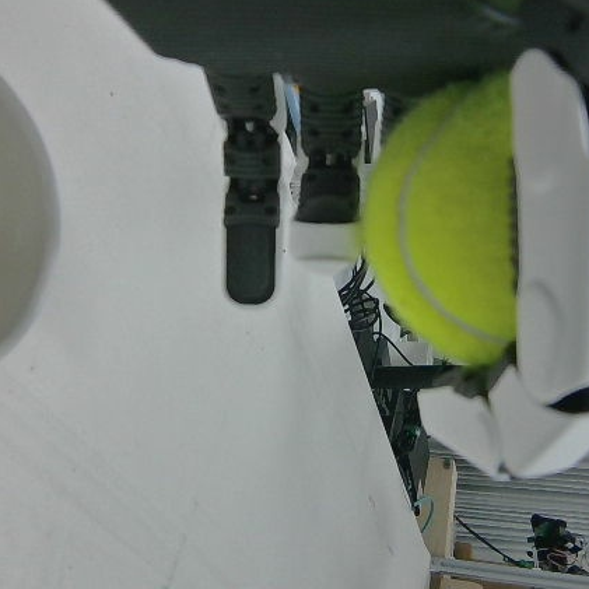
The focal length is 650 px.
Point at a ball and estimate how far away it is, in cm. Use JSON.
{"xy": [440, 207], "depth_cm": 10.1}
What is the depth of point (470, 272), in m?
0.102
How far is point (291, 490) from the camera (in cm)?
67.8
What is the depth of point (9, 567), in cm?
31.7
